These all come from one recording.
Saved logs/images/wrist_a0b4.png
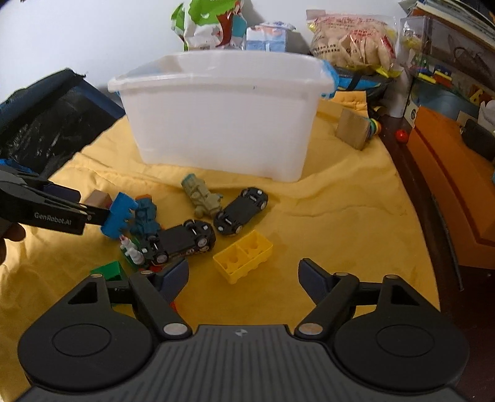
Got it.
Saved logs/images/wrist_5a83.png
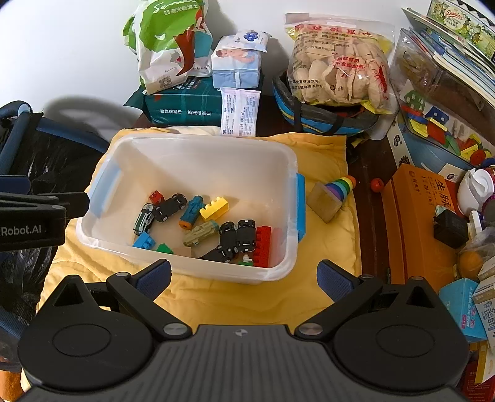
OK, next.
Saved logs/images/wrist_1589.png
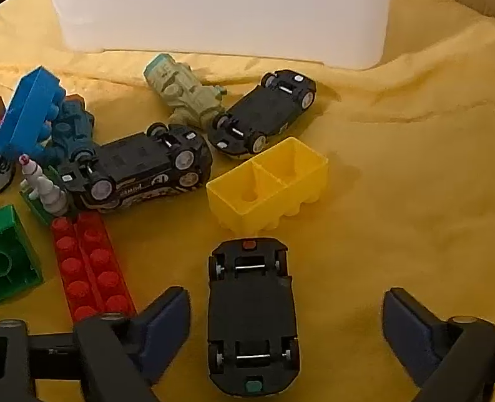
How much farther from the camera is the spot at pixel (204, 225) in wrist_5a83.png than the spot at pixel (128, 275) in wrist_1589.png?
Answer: 7.5 inches
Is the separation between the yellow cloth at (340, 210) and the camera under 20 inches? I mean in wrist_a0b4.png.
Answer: yes
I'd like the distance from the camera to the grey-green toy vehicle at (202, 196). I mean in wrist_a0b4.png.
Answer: 10.2 inches
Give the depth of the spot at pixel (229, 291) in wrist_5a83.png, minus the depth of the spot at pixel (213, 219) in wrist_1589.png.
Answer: 5.3 inches
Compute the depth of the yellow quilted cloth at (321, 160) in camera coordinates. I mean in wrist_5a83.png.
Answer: 18.6 inches
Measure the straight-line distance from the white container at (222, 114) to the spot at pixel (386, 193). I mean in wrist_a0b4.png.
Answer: 9.1 inches
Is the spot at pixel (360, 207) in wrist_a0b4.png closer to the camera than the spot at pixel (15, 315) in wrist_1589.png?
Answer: no
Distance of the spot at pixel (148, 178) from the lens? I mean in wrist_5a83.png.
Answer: 15.5 inches
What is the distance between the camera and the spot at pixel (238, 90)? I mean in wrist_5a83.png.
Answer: 17.6 inches
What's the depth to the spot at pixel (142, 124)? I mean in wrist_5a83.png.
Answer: 22.1 inches
